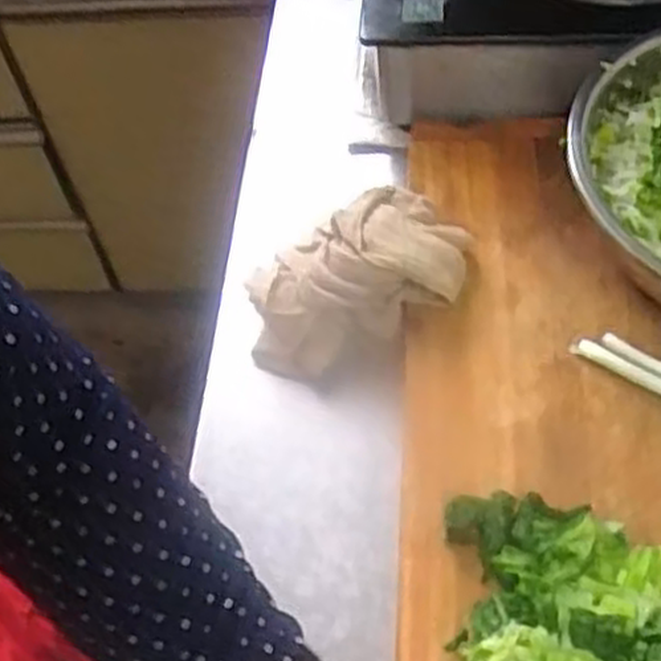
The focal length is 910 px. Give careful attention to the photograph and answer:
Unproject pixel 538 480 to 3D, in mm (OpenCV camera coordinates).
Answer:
(126, 90, 556)

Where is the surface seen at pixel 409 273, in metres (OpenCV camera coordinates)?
(0.052, -0.038, 0.591)

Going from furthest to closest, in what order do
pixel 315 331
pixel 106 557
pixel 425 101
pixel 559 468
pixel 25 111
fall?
pixel 25 111 > pixel 425 101 > pixel 315 331 > pixel 559 468 > pixel 106 557

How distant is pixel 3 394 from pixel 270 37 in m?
0.722

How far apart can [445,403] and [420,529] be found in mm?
84

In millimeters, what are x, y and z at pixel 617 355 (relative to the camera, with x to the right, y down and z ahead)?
(185, 16, 586)

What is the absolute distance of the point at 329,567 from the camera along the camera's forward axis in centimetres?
55.8

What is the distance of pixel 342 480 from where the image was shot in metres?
0.592

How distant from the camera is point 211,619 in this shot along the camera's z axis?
0.390 metres

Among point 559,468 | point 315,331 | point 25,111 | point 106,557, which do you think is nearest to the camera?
point 106,557

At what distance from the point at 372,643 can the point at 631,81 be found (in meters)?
0.413

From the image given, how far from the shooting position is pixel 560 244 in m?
0.644

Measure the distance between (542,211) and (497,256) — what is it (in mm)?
59

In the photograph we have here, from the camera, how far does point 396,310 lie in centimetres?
61.6

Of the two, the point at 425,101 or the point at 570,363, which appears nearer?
the point at 570,363

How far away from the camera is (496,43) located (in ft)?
2.158

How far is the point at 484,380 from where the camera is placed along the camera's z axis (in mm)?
587

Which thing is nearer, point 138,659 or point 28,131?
point 138,659

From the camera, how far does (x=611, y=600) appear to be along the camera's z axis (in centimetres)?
47.0

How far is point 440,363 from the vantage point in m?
0.598

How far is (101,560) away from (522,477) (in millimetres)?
276

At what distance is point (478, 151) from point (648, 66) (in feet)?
0.451

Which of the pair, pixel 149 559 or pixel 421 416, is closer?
pixel 149 559
